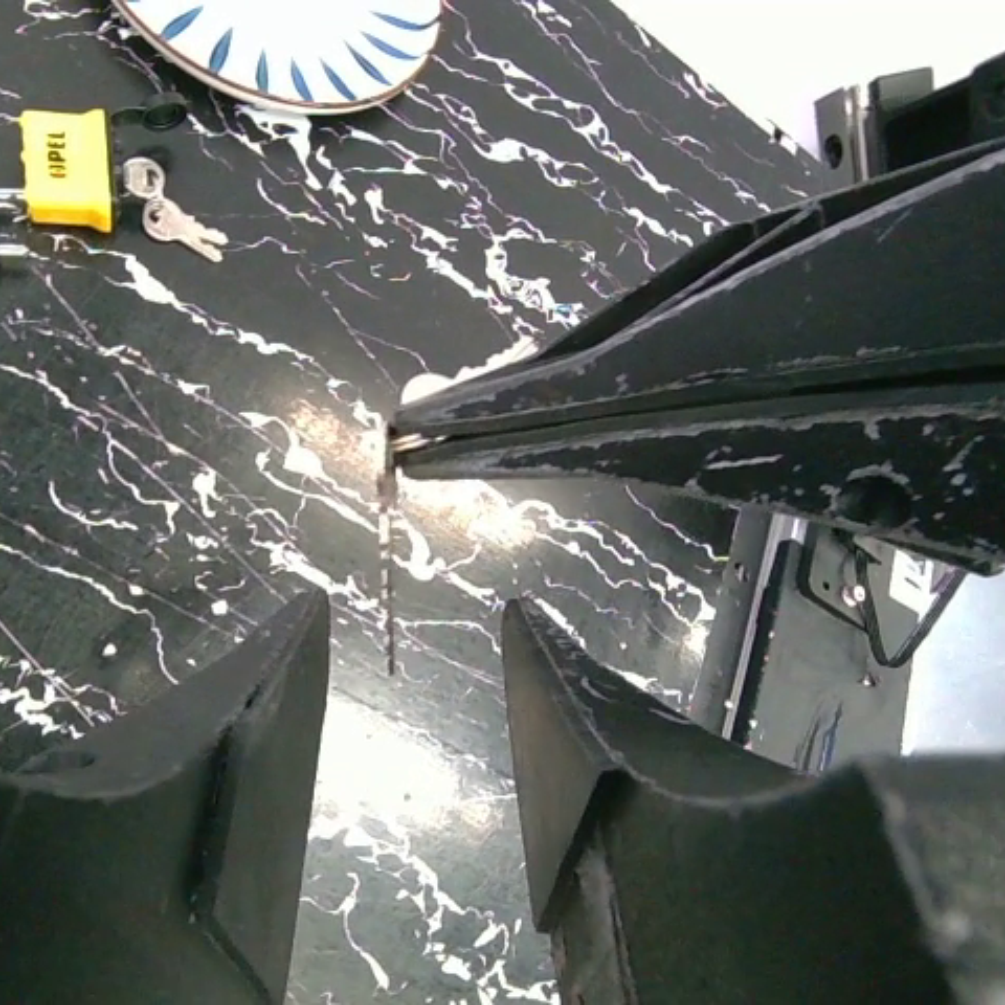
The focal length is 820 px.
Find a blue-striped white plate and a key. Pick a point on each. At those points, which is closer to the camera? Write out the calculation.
Blue-striped white plate: at (310, 57), depth ≈ 44.2 cm
Key: at (166, 220), depth ≈ 39.2 cm
Comparison: 39.2 < 44.2
Answer: key
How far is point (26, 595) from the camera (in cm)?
33.0
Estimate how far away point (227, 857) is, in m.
0.072
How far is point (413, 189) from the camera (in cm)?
46.0
